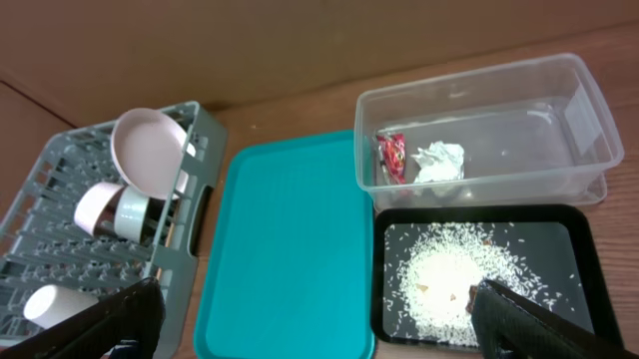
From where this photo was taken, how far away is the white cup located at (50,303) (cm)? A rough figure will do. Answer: Depth: 53 centimeters.
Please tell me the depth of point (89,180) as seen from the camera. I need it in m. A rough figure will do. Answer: Roughly 0.83 meters.
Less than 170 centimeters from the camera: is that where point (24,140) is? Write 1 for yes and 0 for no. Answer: 1
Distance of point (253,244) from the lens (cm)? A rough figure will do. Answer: Close to 60 centimeters.
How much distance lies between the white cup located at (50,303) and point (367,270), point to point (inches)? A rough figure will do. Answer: About 21 inches.
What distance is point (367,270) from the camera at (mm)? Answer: 501 millimeters from the camera.
